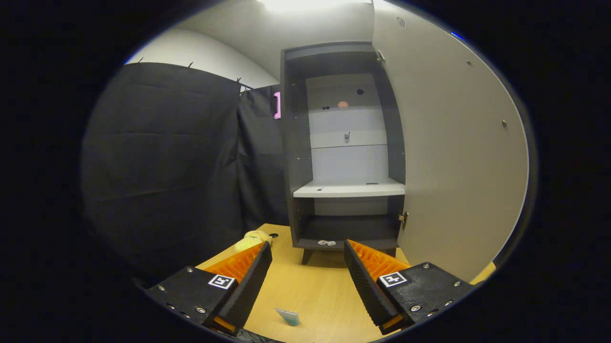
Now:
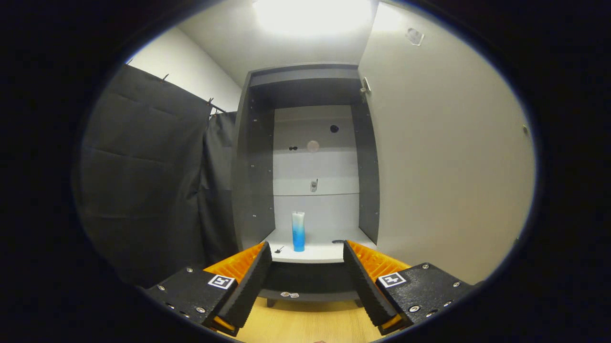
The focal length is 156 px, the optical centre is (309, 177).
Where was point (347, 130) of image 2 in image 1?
[371, 92]
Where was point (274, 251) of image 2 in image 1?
[316, 190]
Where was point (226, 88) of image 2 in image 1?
[250, 69]
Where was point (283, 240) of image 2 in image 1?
[323, 183]
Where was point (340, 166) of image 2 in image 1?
[368, 121]
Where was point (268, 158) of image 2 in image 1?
[304, 117]
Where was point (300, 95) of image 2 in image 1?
[326, 65]
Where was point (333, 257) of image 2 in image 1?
[368, 188]
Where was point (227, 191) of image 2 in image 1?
[265, 155]
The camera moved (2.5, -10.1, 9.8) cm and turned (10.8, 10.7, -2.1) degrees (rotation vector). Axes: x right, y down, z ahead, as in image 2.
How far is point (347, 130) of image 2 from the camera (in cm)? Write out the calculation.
Same point in image 1: (371, 92)
Lens distortion: too large to triangulate
Estimated depth ≈ 63.0 cm
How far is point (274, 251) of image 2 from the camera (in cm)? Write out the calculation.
Same point in image 1: (316, 190)
Lens distortion: too large to triangulate
Estimated depth ≈ 36.8 cm
